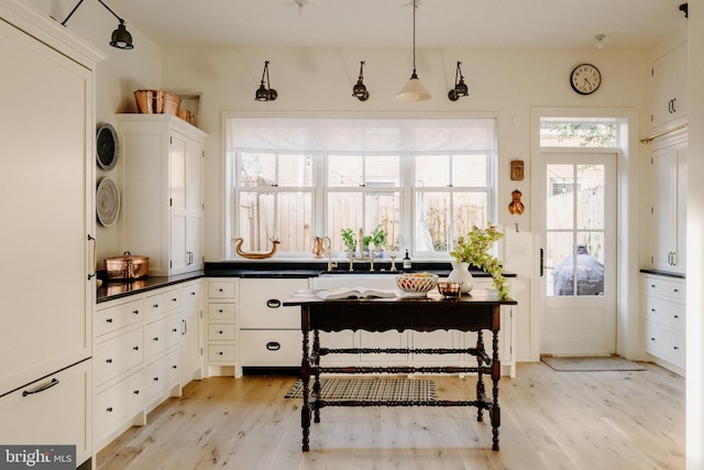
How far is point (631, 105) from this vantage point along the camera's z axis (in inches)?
190

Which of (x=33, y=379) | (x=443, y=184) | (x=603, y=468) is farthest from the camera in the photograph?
(x=443, y=184)

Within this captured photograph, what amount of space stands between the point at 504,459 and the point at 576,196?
3.20 metres

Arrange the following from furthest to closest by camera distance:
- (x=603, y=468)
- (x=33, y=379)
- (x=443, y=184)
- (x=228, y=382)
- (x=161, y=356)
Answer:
(x=443, y=184)
(x=228, y=382)
(x=161, y=356)
(x=603, y=468)
(x=33, y=379)

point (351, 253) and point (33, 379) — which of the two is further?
point (351, 253)

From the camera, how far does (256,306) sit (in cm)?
432

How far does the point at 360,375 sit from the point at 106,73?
339 centimetres

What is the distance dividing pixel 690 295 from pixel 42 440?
2944 millimetres

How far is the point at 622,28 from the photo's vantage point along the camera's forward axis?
14.3 feet

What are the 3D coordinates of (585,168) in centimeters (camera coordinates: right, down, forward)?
(247, -70, 500)

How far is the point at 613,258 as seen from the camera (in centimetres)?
498

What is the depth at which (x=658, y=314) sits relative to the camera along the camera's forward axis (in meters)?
4.53

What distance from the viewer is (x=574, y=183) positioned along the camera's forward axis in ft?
16.4

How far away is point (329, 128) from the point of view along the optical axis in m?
4.86

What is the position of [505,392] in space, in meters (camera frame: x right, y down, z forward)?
(1.27, 1.30, 3.92)

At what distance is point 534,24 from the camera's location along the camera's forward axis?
4273 millimetres

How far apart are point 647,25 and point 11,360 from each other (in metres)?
5.29

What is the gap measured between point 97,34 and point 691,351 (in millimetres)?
4443

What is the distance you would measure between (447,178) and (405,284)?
2.28m

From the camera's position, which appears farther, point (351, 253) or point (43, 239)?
point (351, 253)

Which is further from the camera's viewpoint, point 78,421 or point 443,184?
point 443,184

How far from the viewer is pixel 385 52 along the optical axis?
4824 mm

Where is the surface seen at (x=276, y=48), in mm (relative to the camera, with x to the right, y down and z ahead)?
(-772, -1904, 4844)
